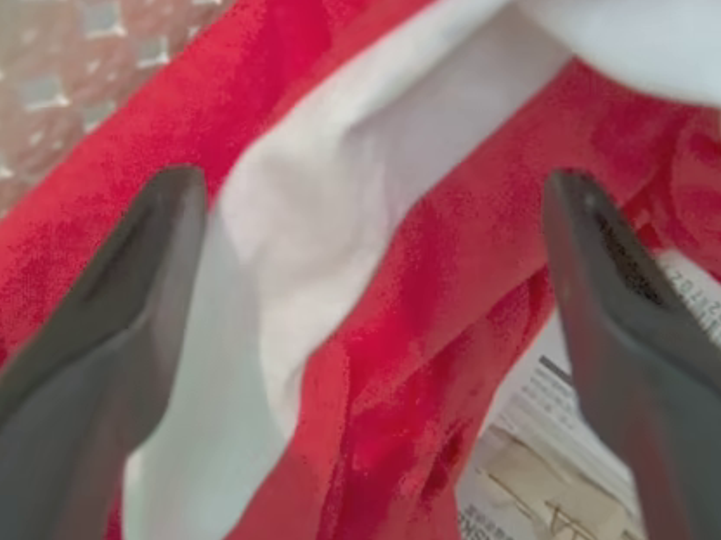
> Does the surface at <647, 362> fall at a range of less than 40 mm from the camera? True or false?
False.
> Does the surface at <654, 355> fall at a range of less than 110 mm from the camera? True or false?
True.
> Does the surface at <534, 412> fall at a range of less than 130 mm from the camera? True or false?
False.
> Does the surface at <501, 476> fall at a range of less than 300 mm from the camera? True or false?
True.
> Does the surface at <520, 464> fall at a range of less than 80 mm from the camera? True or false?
False.
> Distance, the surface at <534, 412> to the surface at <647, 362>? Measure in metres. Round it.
0.11
